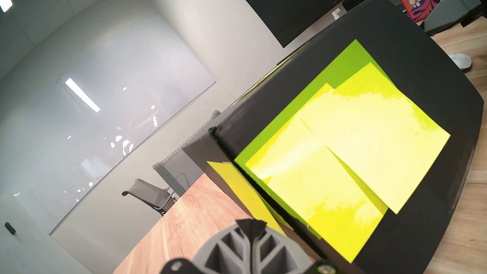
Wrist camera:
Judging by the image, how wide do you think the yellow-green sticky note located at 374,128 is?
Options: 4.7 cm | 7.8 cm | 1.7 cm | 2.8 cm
7.8 cm
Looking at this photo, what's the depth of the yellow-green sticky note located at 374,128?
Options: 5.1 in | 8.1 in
5.1 in
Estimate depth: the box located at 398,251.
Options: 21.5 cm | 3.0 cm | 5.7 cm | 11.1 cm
11.1 cm
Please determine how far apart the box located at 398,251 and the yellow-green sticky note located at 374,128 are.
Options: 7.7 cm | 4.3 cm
7.7 cm
